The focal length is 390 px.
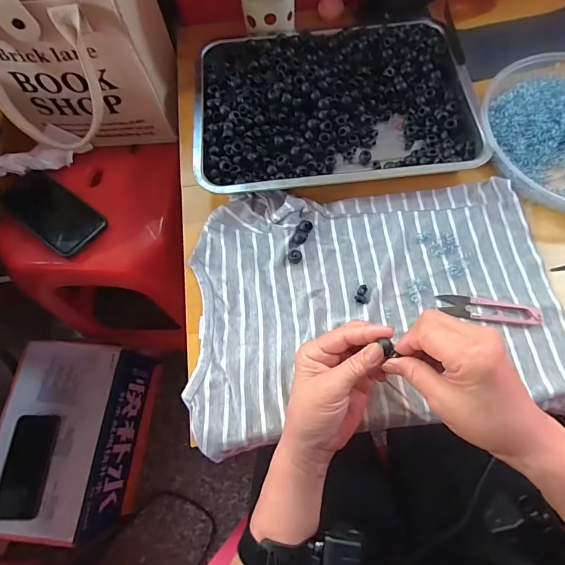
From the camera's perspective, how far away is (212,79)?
49.6 centimetres

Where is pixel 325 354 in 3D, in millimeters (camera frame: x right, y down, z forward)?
(40, 63, 351)

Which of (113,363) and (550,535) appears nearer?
(550,535)

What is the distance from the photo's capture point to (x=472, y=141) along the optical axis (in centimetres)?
44.9

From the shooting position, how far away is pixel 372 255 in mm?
433

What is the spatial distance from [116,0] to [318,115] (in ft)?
0.826

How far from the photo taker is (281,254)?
1.437 ft

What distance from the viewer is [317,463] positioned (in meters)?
0.346

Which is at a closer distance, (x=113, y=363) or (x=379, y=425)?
(x=379, y=425)

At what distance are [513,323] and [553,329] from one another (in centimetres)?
3.9

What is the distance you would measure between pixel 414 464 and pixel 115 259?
0.494 meters

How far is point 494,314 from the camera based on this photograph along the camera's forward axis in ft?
1.306

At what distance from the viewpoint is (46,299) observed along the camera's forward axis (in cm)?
66.8

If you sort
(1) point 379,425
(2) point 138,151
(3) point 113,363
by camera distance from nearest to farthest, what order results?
(1) point 379,425 → (2) point 138,151 → (3) point 113,363

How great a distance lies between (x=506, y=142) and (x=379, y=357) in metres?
0.315

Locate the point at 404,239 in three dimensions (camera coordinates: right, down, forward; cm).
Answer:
(14.0, -5.0, 43.6)

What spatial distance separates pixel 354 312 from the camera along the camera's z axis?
0.411m

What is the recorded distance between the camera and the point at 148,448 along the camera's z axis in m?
0.876

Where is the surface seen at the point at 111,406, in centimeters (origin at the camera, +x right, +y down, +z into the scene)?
(-31.6, 22.8, 74.3)

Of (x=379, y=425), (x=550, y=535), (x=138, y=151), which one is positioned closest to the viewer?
(x=550, y=535)

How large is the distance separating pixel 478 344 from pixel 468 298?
0.508ft

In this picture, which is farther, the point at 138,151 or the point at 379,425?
the point at 138,151

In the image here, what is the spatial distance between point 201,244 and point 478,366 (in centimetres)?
31.0
